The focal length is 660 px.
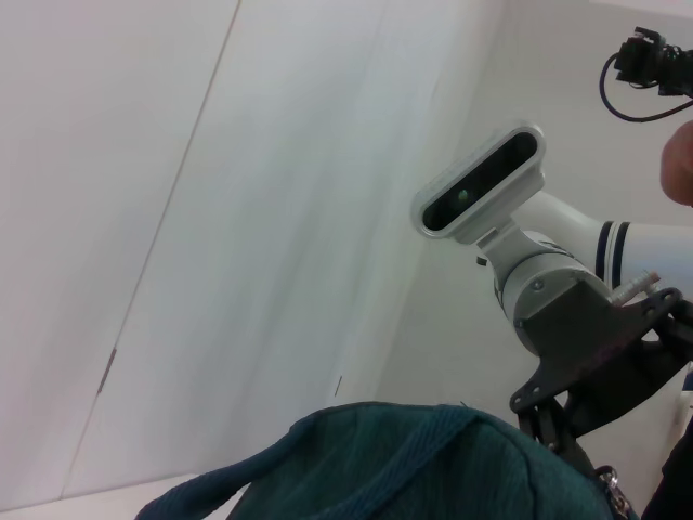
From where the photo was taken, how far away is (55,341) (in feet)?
1.806

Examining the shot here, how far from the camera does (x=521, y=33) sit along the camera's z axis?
1736mm

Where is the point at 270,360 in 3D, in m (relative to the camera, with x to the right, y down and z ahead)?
(-0.104, 0.144, 0.980)

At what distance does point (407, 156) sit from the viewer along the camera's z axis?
1.339 metres

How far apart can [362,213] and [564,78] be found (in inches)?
32.83

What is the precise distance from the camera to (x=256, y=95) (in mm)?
729

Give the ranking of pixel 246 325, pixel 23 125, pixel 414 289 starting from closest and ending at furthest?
pixel 23 125
pixel 246 325
pixel 414 289

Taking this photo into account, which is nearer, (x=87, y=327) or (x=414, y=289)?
(x=87, y=327)

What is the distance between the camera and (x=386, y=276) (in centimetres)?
145.5

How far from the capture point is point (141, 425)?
0.707 meters

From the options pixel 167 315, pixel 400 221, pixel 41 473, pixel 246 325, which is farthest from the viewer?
pixel 400 221

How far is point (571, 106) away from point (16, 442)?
4.977 feet

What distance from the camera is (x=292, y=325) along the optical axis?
1.024 meters

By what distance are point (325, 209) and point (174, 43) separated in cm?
45.7

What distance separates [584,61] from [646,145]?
0.268 metres

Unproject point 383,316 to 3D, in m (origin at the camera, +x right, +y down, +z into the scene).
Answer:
(0.102, 0.125, 1.535)

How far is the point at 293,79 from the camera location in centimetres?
79.6

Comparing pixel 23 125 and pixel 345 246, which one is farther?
pixel 345 246

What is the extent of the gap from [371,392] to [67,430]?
3.587ft

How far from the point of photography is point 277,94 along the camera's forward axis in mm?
771

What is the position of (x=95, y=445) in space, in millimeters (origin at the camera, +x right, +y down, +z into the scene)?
(-235, 176, 642)

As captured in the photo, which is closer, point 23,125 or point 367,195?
point 23,125

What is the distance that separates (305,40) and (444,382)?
1067 mm
